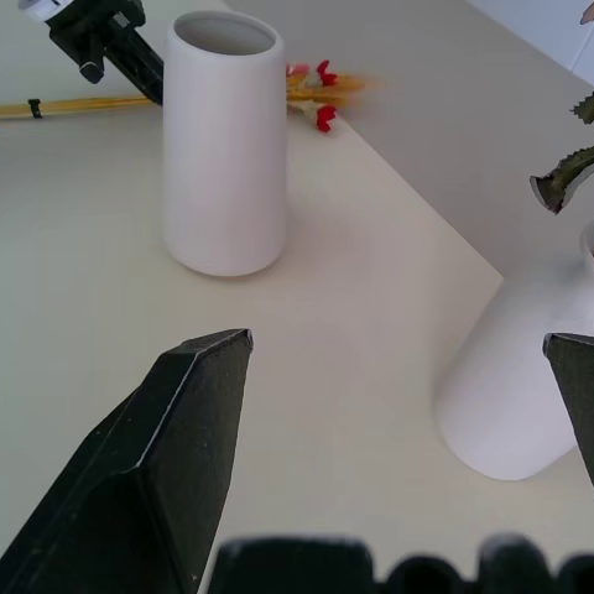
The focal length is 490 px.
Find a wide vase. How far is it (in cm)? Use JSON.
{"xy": [223, 137], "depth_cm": 24.8}
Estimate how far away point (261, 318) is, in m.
0.31
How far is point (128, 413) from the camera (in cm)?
6.4
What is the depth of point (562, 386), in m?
0.10
